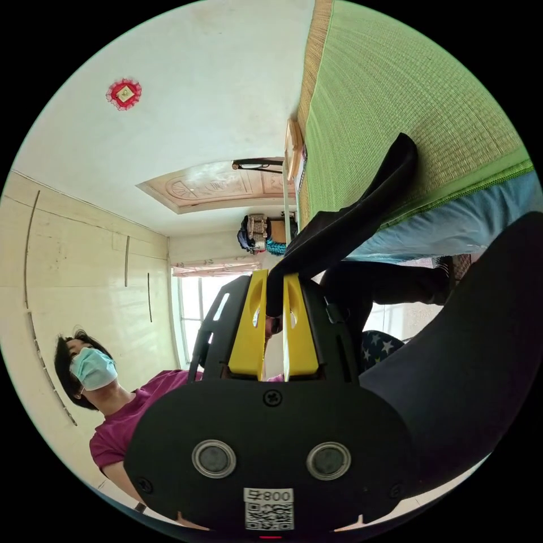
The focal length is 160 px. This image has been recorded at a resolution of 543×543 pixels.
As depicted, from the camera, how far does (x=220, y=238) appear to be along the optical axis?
3969 millimetres

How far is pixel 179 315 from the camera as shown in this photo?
4.34 meters

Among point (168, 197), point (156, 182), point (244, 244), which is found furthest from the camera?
point (244, 244)

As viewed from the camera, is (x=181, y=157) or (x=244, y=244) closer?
(x=181, y=157)

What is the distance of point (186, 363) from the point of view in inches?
167.12

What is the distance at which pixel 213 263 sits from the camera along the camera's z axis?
3973mm

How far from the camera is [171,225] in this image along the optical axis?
3254 millimetres

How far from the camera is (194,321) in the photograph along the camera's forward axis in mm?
4379

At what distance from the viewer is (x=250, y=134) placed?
1.11 meters

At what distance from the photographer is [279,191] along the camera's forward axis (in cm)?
244.6

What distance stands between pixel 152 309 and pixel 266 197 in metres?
3.86

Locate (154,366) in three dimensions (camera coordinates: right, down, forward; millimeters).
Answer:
(-3188, 2389, 3064)

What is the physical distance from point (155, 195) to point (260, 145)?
6.371 ft

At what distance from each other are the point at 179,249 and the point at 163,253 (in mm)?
482

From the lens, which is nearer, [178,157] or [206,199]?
[178,157]

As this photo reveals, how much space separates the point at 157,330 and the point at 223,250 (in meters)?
2.86

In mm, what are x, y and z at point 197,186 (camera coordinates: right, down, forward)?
(-1211, -1375, 2060)

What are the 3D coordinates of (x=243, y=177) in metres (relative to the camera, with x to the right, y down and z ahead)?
(-0.454, -1.391, 1.982)

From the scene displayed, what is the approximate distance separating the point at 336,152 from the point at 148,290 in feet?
14.79

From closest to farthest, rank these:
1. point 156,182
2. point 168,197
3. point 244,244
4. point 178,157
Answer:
point 178,157 → point 156,182 → point 168,197 → point 244,244

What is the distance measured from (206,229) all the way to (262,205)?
185.8 cm

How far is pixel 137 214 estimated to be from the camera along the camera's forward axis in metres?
2.40

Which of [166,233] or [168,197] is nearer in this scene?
[168,197]
